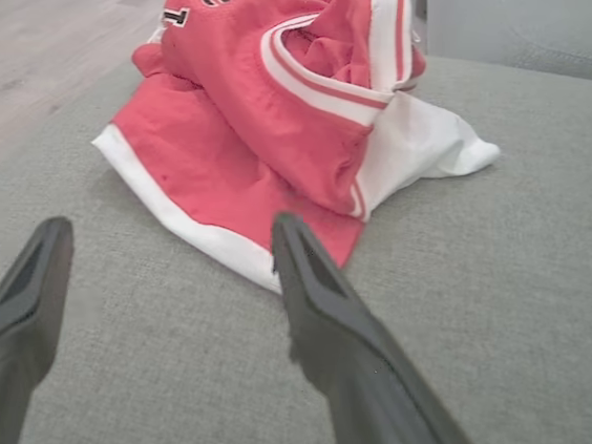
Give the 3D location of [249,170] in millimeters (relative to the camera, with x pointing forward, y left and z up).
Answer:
(295, 26, 29)

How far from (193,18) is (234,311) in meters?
0.190

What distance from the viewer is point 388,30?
0.298 m

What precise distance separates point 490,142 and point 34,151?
0.304 m

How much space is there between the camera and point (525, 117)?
40.4 centimetres

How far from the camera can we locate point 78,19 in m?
1.532

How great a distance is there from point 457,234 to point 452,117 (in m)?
0.085

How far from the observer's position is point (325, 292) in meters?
0.086

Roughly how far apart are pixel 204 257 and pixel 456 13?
975 mm

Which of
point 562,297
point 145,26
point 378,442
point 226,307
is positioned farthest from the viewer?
point 145,26

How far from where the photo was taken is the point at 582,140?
38.3cm

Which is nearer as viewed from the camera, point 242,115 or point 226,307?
point 226,307

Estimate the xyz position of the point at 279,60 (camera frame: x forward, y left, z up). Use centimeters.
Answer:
(29.3, 0.9, 9.2)

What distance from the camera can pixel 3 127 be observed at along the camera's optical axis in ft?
3.304

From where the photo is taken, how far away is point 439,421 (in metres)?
0.070

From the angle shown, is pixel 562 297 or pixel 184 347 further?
pixel 562 297

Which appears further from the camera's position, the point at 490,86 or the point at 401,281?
the point at 490,86

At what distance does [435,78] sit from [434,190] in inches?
6.82

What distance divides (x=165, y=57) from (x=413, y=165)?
0.176 meters

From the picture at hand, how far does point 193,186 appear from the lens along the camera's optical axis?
0.280 meters

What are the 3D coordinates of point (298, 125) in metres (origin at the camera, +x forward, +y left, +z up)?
(0.283, -0.001, 0.052)

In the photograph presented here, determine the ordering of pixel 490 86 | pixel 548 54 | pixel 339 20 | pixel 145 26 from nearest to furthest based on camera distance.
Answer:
pixel 339 20 < pixel 490 86 < pixel 548 54 < pixel 145 26

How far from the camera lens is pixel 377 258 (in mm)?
268
